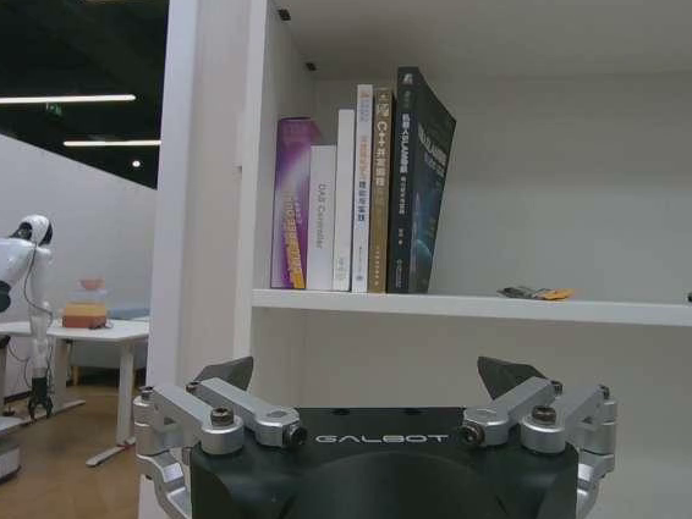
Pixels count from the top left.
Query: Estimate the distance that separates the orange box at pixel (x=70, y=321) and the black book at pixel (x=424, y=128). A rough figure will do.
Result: Approx. 3050 millimeters.
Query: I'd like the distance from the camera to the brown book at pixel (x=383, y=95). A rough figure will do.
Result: Approx. 547 millimeters.
